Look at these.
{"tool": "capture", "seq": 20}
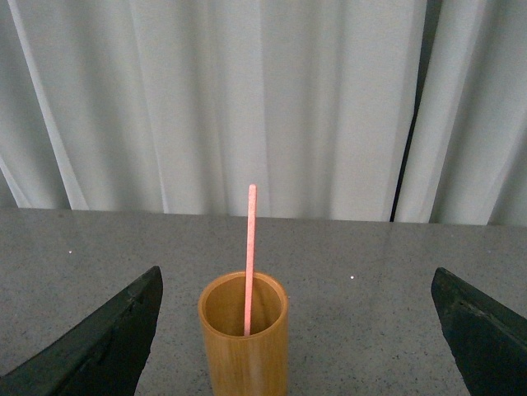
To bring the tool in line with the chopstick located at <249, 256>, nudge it left.
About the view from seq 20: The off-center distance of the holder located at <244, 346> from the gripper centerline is 1 in left.
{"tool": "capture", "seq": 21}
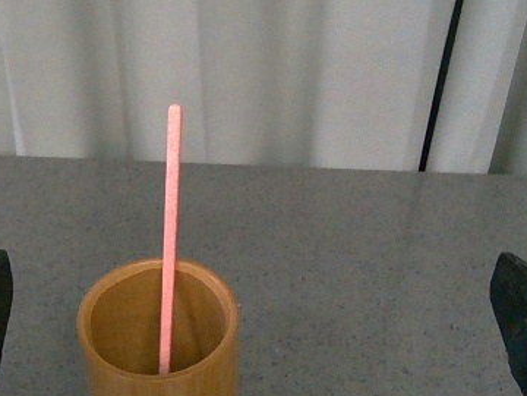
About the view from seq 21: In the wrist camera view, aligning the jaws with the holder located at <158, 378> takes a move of 1 in left and 6 in down.
